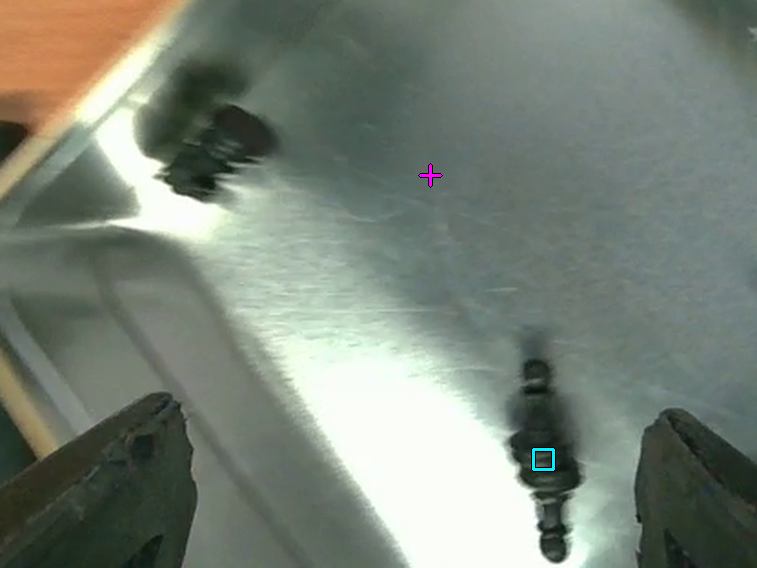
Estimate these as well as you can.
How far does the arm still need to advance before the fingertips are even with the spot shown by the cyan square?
approximately 5.0 cm
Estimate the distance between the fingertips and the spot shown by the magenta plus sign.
approximately 10.0 cm
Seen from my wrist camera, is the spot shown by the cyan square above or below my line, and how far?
down 6.1 cm
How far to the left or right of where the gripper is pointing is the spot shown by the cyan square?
right 2.9 cm
